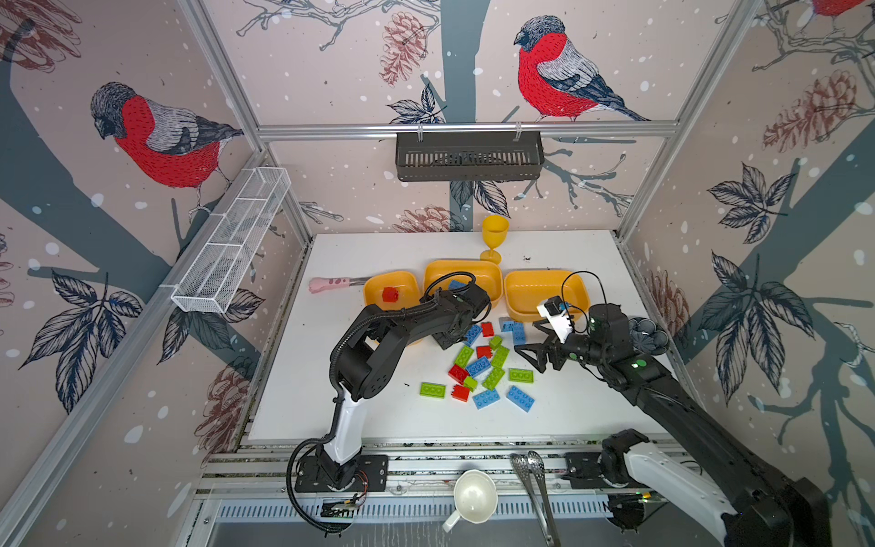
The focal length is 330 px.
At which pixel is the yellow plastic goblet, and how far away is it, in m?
(494, 228), 1.070 m
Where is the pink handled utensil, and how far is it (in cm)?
(316, 284), 106.9 cm
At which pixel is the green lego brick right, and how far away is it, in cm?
(521, 375), 89.0 cm
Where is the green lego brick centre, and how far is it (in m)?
(463, 357), 0.926 m
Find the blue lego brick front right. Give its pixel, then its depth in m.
(522, 400), 0.837 m
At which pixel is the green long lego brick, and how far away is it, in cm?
(491, 381), 87.2 cm
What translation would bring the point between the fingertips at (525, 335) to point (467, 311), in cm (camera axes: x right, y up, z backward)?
-14.0, 6.7, 5.9
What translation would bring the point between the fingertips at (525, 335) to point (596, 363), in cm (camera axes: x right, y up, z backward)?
11.1, -2.7, 12.9
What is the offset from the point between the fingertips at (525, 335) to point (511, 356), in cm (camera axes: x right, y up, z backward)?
-0.3, -9.0, -15.1
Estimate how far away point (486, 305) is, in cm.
82.3
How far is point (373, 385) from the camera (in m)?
0.53
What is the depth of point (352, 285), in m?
1.10
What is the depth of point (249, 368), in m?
0.93
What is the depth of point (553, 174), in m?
1.11
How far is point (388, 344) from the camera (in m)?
0.52
